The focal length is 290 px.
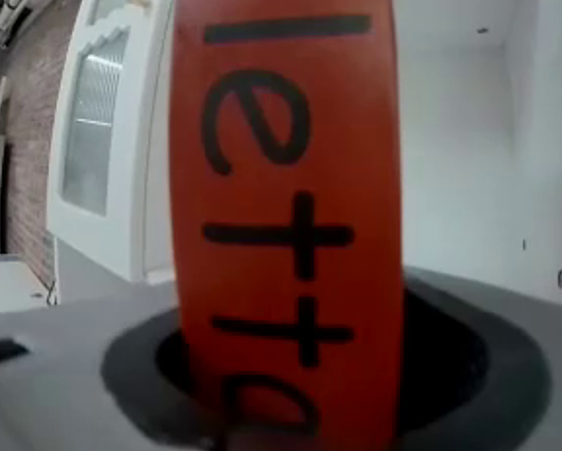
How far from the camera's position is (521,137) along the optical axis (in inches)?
10.26

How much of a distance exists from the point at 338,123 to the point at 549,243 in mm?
259

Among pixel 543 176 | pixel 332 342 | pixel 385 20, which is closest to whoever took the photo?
pixel 385 20

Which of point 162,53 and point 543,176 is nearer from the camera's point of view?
point 543,176

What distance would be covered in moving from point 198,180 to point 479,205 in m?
0.393

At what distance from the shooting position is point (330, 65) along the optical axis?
0.146ft

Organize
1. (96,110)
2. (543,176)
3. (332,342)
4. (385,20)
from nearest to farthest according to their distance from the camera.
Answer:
(385,20) < (332,342) < (543,176) < (96,110)

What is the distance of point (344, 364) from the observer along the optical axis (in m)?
0.063

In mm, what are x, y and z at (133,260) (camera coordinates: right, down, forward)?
(-157, 43, 322)

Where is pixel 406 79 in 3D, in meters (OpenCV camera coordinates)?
(0.180, -0.204, 0.360)

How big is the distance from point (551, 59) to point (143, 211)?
1.338 ft

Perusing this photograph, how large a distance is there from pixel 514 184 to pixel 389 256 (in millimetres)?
381

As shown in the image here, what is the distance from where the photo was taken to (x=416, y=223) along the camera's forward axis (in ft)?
1.282

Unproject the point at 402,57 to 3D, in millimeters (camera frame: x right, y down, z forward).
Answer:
(177, -240, 356)

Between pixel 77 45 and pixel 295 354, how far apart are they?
57.9 centimetres

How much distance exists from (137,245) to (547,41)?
42.9 centimetres

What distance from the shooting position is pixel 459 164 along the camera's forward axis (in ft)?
1.130

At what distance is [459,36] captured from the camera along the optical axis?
27.5 centimetres

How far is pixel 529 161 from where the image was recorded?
9.40 inches

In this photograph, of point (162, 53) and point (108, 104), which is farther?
point (108, 104)

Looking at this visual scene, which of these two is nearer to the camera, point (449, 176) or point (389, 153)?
point (389, 153)

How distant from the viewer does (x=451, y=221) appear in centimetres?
36.4

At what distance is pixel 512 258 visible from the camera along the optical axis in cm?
32.6
